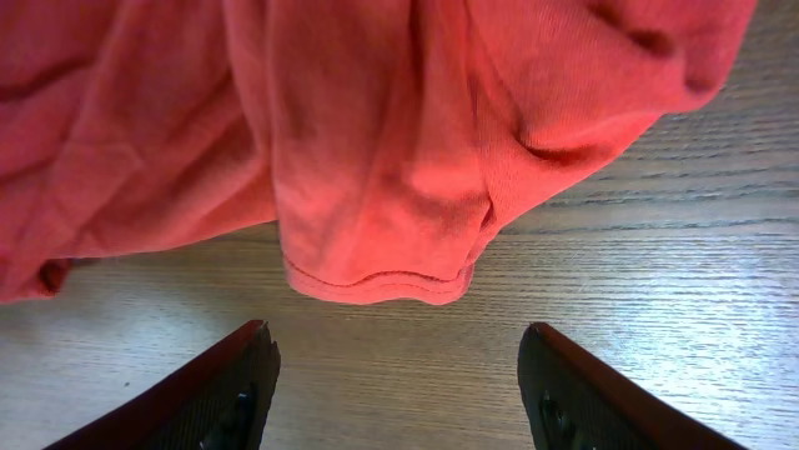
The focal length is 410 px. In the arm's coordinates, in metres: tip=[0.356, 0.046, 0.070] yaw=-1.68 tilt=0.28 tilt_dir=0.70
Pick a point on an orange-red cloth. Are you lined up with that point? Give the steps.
Orange-red cloth: pixel (378, 123)
Going straight down, the gripper lands at: (431, 276)
Offset right in the image ≈ -0.016 m
Offset up in the image ≈ 0.058 m
Image right, in the arm's axes = (cos(yaw), sin(yaw)) = (cos(-1.68), sin(-1.68)) = (-0.109, -0.994)
Image up, in the arm's axes = (-sin(yaw), cos(yaw)) = (0.994, -0.109)
Move = offset right × image right + offset up × image up = -0.016 × (-0.109, -0.994) + 0.058 × (0.994, -0.109) = (0.059, 0.010) m
New position = tip + move = (0.356, 0.046) + (0.059, 0.010) = (0.415, 0.056) m
Distance to move = √(0.059² + 0.010²) = 0.060 m
Lined up (within 0.02 m)? 0.060 ≥ 0.02, so no
